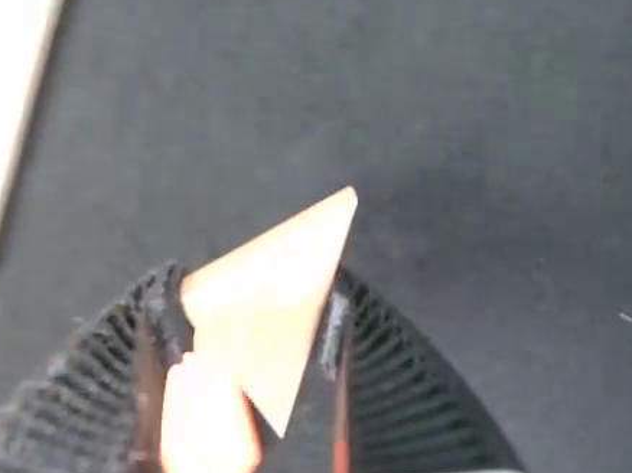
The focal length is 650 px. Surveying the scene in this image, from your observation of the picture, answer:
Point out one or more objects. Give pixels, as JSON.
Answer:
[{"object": "orange parallelogram", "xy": [277, 300]}]

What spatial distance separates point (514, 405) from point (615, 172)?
0.236 feet

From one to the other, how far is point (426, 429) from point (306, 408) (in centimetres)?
10.3

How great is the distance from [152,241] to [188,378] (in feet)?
0.123

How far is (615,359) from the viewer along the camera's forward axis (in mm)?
197

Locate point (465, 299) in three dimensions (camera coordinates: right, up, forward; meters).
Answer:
(0.041, -0.017, 0.186)

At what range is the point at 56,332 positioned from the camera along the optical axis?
0.175 m

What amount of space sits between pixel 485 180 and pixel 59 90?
0.111 metres

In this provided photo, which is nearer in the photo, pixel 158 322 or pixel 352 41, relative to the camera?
pixel 158 322

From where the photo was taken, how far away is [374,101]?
0.545 feet

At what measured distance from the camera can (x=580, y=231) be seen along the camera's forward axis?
18.3 cm

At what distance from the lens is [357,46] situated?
162mm

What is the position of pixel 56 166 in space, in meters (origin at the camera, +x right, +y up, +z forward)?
(-0.066, 0.018, 0.162)

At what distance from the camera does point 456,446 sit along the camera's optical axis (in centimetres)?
8.9

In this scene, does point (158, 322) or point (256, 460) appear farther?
point (256, 460)

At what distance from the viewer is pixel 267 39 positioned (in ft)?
0.521

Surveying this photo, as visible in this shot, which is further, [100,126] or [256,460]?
[256,460]

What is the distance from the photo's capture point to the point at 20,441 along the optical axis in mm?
85
